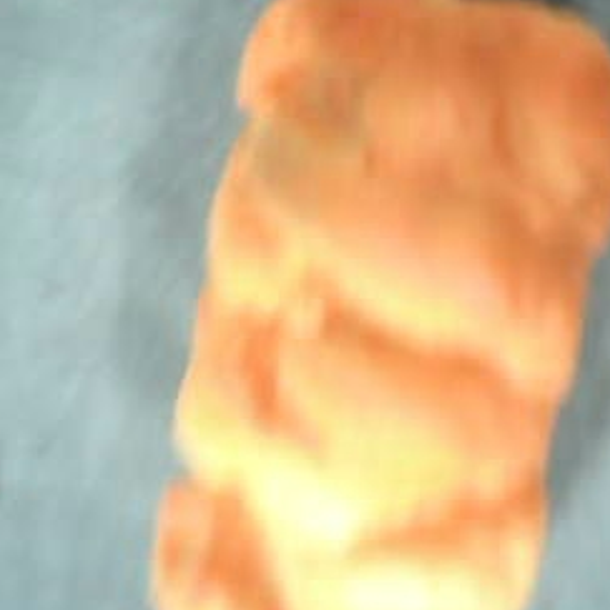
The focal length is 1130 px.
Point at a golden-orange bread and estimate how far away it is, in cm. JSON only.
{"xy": [415, 204], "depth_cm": 13.8}
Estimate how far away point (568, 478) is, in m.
0.19
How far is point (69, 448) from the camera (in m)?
0.21
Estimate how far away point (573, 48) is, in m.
0.15
